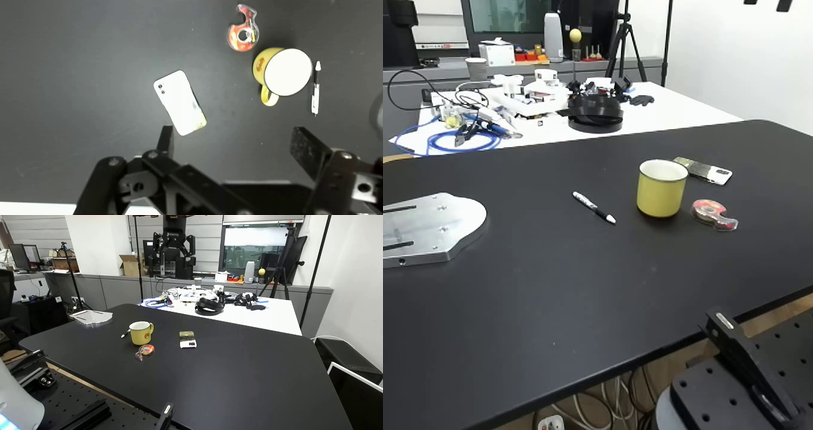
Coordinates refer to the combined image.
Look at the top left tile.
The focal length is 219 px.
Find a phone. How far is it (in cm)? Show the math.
Location: (181, 101)
Endpoints: (167, 76), (193, 131)
Span in pixels = √((193 - 167)² + (131 - 76)²) = 61 px
Actual span ≈ 15.1 cm
Depth = focal length · actual span / span in pixels = 219 · 15.1 / 61 = 54.2 cm
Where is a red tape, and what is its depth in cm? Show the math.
Location: (247, 25)
Endpoints: (232, 25), (259, 34)
Span in pixels = √((259 - 232)² + (34 - 25)²) = 28 px
Actual span ≈ 6.2 cm
Depth = focal length · actual span / span in pixels = 219 · 6.2 / 28 = 48.5 cm
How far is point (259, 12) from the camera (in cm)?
46.8
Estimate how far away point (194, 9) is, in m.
0.455
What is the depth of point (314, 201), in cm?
7.5
